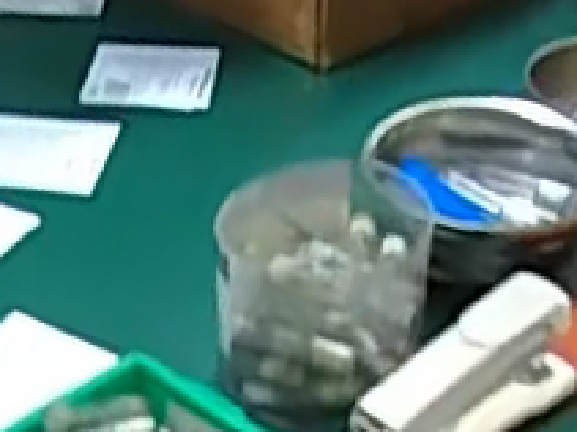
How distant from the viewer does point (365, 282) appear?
0.741 metres

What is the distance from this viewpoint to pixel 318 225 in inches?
30.66

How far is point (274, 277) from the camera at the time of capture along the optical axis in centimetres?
71.8

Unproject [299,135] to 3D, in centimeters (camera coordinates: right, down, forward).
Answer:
(0.7, -5.0, 101.6)

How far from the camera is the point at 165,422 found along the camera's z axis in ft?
2.279

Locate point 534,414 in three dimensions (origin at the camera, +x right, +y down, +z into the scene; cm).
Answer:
(11.0, 8.9, 72.1)

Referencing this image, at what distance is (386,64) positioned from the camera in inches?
42.12

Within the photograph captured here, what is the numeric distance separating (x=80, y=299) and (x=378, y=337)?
18.2cm

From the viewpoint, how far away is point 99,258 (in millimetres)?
887

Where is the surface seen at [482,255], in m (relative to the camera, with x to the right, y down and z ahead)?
(0.094, 0.020, 0.790)

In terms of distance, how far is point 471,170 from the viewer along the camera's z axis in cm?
87.0

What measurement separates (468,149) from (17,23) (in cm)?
37.7

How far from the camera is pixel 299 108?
3.411ft

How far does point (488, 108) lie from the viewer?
0.875 metres
